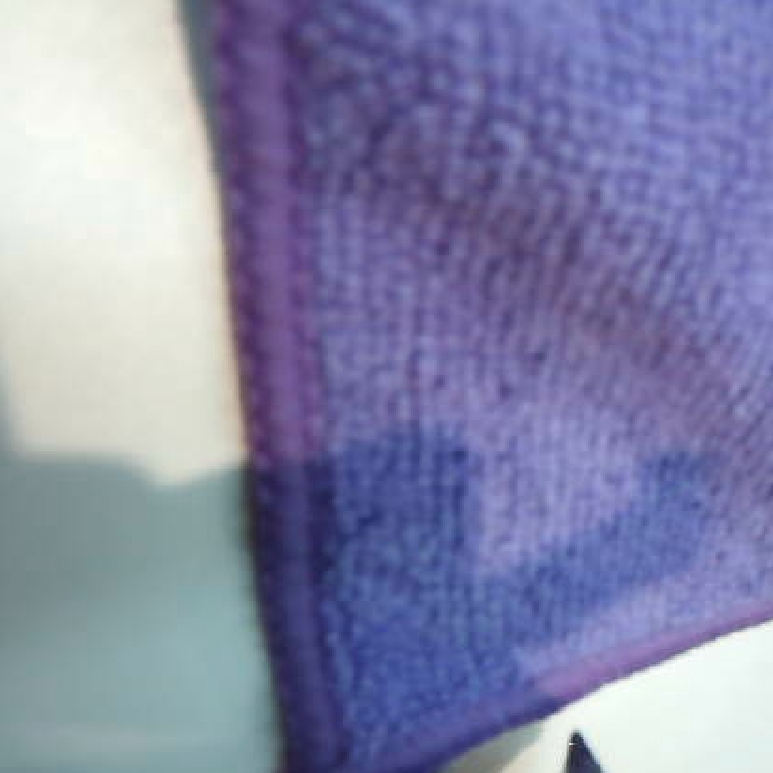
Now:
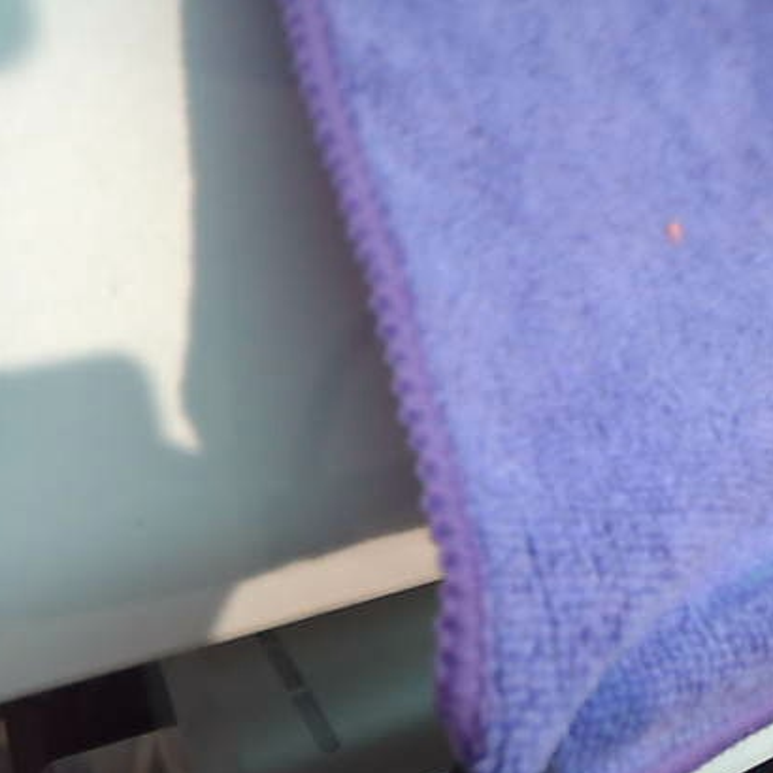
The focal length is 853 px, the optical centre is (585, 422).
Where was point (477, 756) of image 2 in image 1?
on the gripper
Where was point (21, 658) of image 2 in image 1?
out of view
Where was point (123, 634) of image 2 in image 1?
out of view
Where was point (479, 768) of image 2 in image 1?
on the gripper
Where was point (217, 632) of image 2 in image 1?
out of view
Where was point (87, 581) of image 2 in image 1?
out of view
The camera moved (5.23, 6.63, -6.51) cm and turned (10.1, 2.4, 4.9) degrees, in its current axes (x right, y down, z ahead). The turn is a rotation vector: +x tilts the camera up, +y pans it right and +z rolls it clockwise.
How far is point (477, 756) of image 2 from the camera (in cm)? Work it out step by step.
In image 1: it moves with the camera, so can't triangulate
Depth by eye ≈ 9.0 cm
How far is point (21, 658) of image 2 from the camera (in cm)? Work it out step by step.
In image 1: out of view, so can't triangulate
Depth by eye ≈ 14.8 cm
